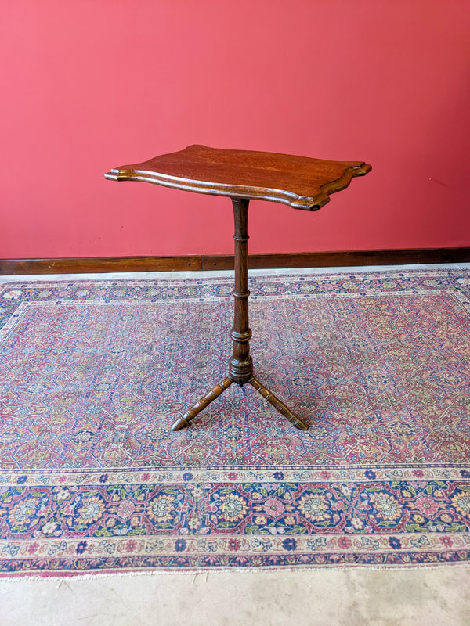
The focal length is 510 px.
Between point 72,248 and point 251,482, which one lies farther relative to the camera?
point 72,248

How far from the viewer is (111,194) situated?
3.37 meters

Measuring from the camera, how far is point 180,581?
60.1 inches

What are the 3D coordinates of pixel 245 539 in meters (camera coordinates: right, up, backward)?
(0.03, -0.73, -1.64)

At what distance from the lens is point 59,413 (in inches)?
87.7

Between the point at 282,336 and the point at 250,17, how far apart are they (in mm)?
1867

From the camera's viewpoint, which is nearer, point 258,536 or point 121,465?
point 258,536

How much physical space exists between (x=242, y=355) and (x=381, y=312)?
122cm

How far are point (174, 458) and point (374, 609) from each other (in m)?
0.87

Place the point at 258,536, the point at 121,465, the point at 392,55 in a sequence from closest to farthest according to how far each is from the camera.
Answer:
the point at 258,536
the point at 121,465
the point at 392,55

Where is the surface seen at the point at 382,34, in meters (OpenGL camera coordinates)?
(0.88, 1.66, -3.03)

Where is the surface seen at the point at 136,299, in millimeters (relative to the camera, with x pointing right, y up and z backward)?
(-619, 86, -3199)

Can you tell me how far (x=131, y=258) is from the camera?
3.53m

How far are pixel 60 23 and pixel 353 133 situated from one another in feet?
6.16

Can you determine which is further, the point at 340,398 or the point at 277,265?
the point at 277,265

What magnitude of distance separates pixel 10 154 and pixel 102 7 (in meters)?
1.06

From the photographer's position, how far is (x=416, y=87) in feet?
10.4

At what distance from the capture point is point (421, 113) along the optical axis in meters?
3.23

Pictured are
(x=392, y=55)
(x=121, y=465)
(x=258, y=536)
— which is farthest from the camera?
(x=392, y=55)

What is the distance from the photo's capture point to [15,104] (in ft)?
10.3

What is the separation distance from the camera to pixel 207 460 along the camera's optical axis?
196cm

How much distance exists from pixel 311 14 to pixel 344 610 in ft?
9.88

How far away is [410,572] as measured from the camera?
154cm
